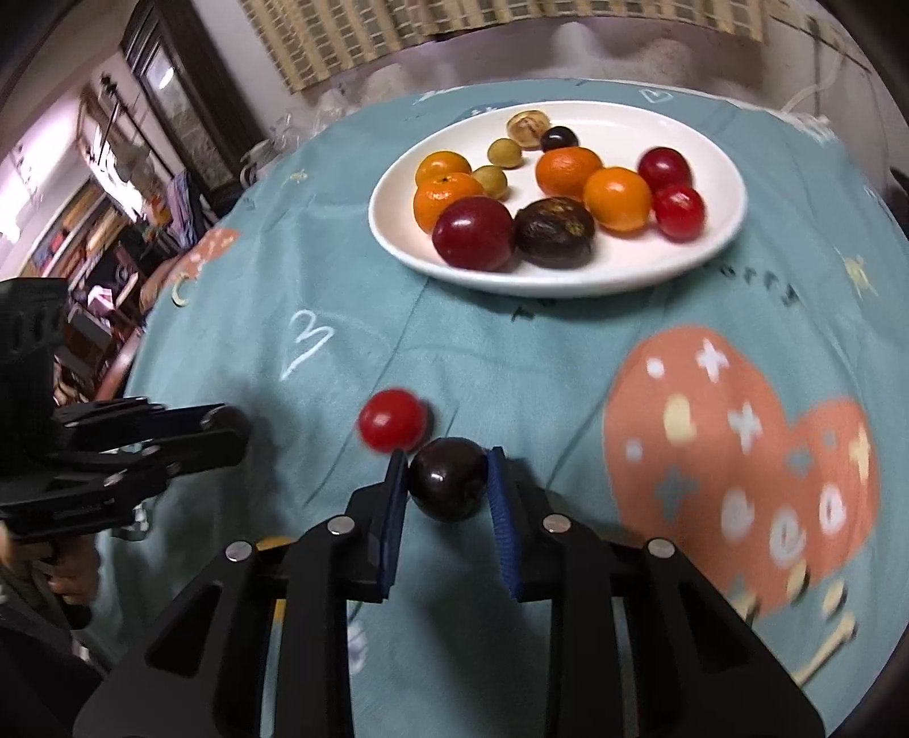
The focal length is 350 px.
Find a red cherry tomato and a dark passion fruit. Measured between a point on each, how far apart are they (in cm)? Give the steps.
Red cherry tomato: pixel (392, 420), depth ≈ 14.1 cm
Dark passion fruit: pixel (555, 231), depth ≈ 15.3 cm
Gap across the image ≈ 11.4 cm
Depth gap = 15.3 - 14.1 = 1.2 cm
Distance = sqrt(gap across the image^2 + depth gap^2) = sqrt(11.4^2 + 1.2^2) = 11.5 cm
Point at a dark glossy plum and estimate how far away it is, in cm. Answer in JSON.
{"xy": [449, 478], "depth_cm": 11.3}
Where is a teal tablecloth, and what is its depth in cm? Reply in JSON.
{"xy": [511, 352], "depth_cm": 15.8}
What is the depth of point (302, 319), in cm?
22.4
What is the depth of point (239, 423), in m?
0.151
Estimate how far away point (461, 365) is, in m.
0.164
